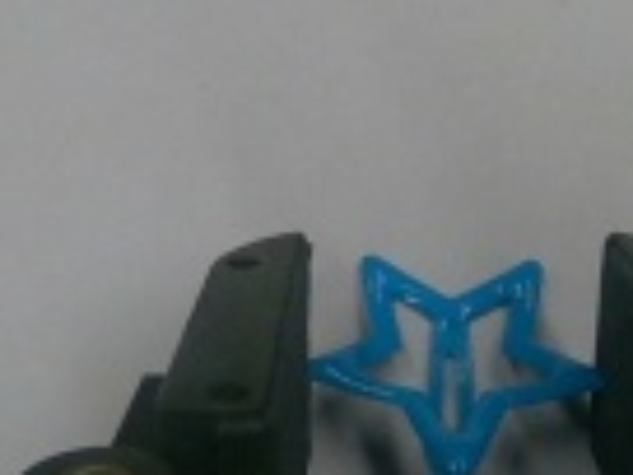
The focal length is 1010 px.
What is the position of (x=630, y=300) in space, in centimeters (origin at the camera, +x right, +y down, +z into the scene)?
(2.7, 0.5, 8.5)

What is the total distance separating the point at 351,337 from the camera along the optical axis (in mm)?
99

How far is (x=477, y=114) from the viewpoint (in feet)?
0.414

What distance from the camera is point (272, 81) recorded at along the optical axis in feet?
0.423

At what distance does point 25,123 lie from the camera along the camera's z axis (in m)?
0.127

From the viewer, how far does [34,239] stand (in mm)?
120

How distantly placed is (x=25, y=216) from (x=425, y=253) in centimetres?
4.8

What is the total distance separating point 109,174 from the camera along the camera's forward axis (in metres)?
0.124

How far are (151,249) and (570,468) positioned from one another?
54mm

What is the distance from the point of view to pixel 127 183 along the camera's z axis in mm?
123

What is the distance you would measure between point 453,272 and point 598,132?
0.104ft

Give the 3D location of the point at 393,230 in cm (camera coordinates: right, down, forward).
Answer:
(0.9, -0.1, 12.0)

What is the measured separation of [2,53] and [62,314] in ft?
0.124

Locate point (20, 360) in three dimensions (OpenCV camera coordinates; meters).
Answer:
(-0.033, 0.014, 0.114)

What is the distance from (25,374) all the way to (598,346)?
6.2 centimetres

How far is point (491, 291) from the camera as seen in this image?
0.321ft

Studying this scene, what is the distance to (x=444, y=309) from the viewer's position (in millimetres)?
97
